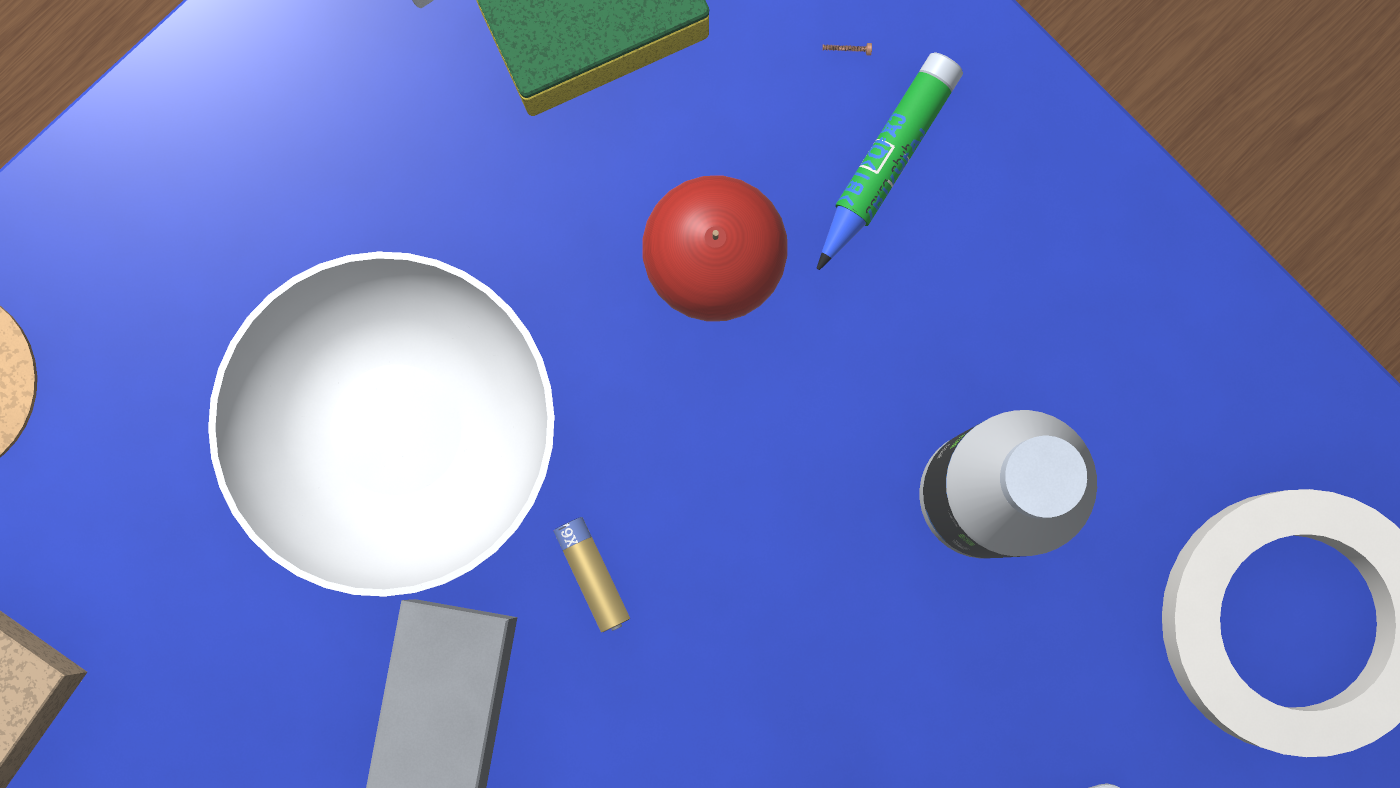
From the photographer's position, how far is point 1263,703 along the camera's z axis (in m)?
0.85

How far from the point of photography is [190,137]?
895mm

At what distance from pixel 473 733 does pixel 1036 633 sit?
252 mm

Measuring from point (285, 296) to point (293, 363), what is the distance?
37 mm

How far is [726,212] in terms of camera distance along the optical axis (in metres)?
0.83

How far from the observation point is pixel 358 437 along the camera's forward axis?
87.8 centimetres

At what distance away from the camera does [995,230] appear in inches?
35.07

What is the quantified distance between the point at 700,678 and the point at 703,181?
219 mm

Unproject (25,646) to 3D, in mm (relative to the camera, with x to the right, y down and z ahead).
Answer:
(-289, 108, 844)

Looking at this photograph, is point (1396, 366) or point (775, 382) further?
point (1396, 366)

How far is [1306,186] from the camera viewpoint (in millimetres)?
1666

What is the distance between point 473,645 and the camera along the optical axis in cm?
83.1

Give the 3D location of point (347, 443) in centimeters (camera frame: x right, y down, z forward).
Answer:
(-15.7, 2.2, 87.8)

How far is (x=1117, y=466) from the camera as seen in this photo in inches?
34.69

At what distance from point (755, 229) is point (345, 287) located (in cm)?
18.2
